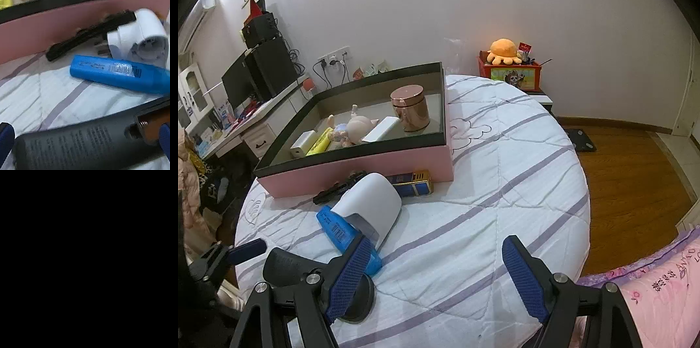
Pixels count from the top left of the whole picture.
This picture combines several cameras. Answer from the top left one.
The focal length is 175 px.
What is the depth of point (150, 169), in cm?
10.6
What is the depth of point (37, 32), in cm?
15.9
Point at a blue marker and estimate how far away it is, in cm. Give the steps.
Position in the image: (125, 74)
Opposite edges: (123, 89), (128, 61)
Size in the image = sqrt((128 - 123)^2 + (89 - 61)^2) = 28 px
Physical size ≈ 2.6 cm
Depth = focal length * physical size / size in the image = 175 * 2.6 / 28 = 16.2 cm
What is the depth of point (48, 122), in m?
0.132
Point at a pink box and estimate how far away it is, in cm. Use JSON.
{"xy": [49, 28], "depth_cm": 16.2}
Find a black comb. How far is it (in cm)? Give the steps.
Position in the image: (89, 36)
Opposite edges: (45, 55), (133, 12)
Size in the image = sqrt((133 - 45)^2 + (55 - 12)^2) = 98 px
Physical size ≈ 9.3 cm
Depth = focal length * physical size / size in the image = 175 * 9.3 / 98 = 16.6 cm
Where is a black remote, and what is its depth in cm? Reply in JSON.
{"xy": [103, 142], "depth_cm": 11.1}
